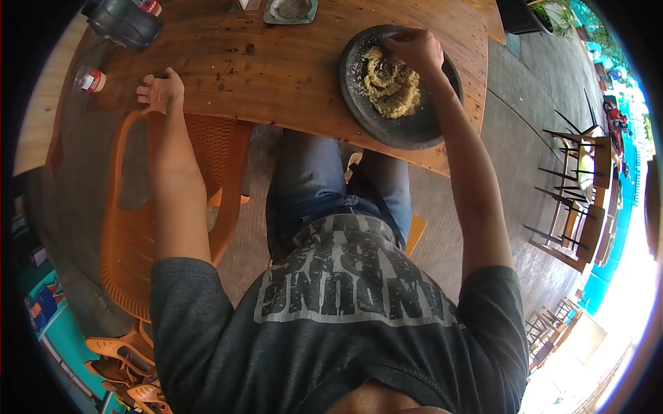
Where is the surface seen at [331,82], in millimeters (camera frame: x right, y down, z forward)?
(-9, -237, 351)

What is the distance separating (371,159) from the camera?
1.796 feet

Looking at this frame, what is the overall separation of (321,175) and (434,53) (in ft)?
1.102

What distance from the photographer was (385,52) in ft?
0.957

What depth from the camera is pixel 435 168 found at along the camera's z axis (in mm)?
422

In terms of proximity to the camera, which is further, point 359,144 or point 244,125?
point 244,125

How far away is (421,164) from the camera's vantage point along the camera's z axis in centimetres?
41.6

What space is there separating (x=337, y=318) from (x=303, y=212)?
0.956 feet

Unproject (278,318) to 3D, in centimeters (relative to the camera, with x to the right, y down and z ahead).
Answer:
(-5.1, 9.8, 16.5)

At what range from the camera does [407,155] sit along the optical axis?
403 mm

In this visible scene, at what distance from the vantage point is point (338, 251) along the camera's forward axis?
0.246 meters

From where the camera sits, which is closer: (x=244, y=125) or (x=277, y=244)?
(x=277, y=244)

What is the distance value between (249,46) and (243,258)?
0.932 meters

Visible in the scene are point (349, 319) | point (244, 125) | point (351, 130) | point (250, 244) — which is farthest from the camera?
point (250, 244)

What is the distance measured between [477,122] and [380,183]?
0.978 ft

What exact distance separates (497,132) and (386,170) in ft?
3.586

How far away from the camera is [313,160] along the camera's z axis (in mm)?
466

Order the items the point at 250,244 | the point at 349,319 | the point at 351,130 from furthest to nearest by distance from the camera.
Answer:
the point at 250,244 → the point at 351,130 → the point at 349,319

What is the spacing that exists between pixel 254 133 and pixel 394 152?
0.704m

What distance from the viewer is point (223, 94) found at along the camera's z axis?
321 millimetres

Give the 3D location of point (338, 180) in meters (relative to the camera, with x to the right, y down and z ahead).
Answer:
(0.005, -0.064, 0.485)

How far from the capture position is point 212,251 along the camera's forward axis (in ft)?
1.563

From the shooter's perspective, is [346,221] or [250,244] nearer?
[346,221]
